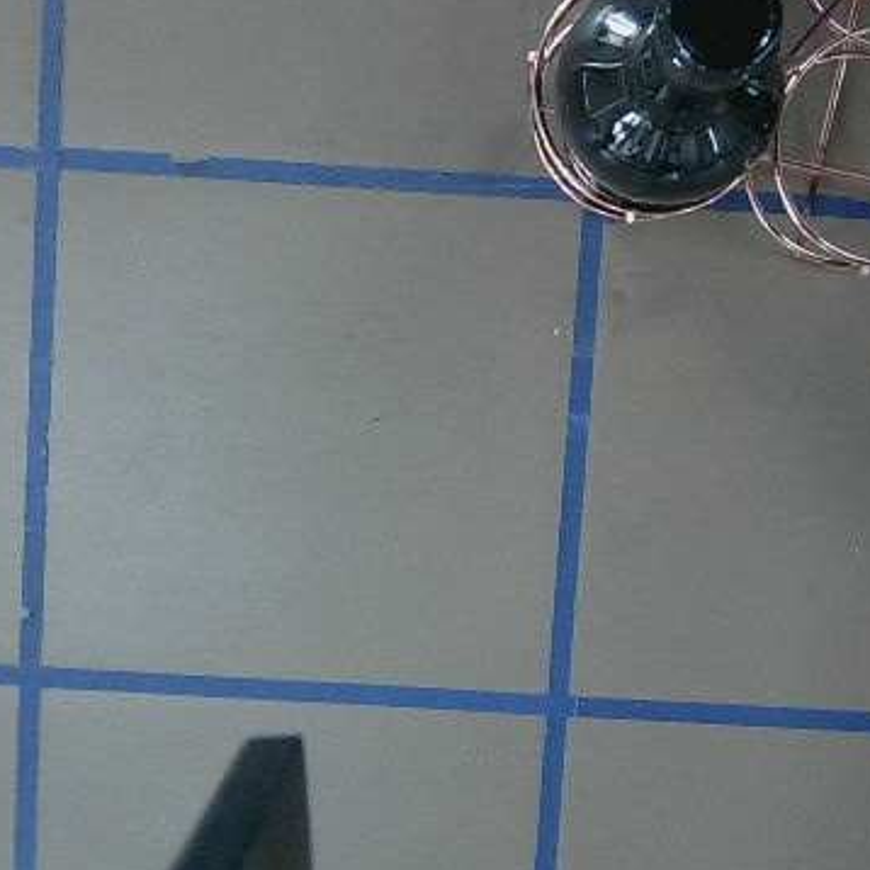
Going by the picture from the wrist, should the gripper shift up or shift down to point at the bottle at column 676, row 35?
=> Up
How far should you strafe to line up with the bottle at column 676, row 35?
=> Right: 1.4cm
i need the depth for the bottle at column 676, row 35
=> 25.2cm
